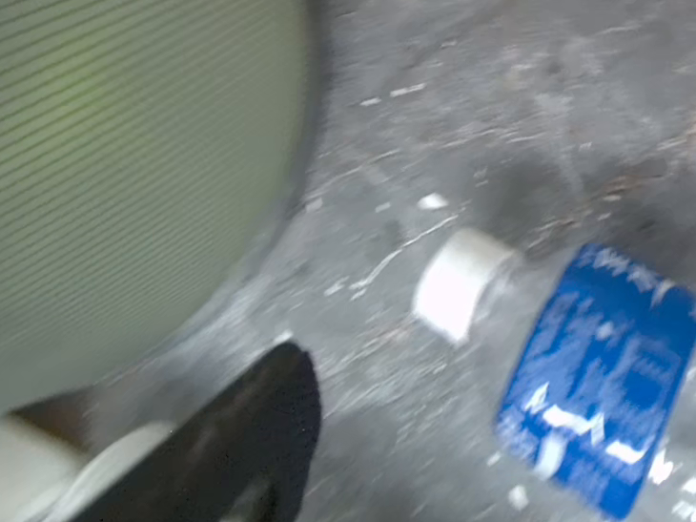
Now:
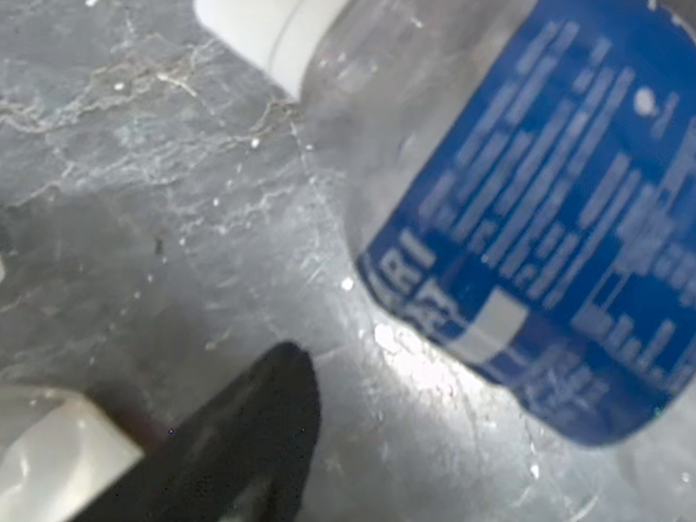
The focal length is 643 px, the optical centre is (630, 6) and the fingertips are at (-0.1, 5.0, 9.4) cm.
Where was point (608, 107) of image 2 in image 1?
[588, 335]
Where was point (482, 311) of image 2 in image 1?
[543, 449]
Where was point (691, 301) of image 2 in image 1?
[636, 431]
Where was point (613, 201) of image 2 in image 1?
[592, 383]
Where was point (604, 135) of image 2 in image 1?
[587, 350]
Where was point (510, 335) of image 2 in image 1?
[558, 460]
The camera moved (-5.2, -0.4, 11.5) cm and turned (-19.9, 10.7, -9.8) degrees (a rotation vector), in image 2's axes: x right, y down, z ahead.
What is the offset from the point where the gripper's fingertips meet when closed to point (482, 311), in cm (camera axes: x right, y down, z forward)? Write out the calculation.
In image 1: (543, 449)
Lens distortion: small, but non-square pixels can throw off triangulation
Estimated depth ≈ 8.8 cm
Right of the camera ≈ -2.0 cm
Down from the camera ≈ 3.9 cm
From the fingertips = (right, down, depth) − fingertips = (-2.0, 3.9, 8.8) − (-0.1, 5.0, 9.4) = (-1.9, -1.1, -0.6) cm
Between the fingers? maybe
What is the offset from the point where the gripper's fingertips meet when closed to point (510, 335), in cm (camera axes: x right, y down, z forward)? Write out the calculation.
In image 1: (558, 460)
Lens distortion: small, but non-square pixels can throw off triangulation
Estimated depth ≈ 8.9 cm
Right of the camera ≈ -1.6 cm
Down from the camera ≈ 4.2 cm
From the fingertips = (right, down, depth) − fingertips = (-1.6, 4.2, 8.9) − (-0.1, 5.0, 9.4) = (-1.5, -0.8, -0.5) cm
Between the fingers? yes
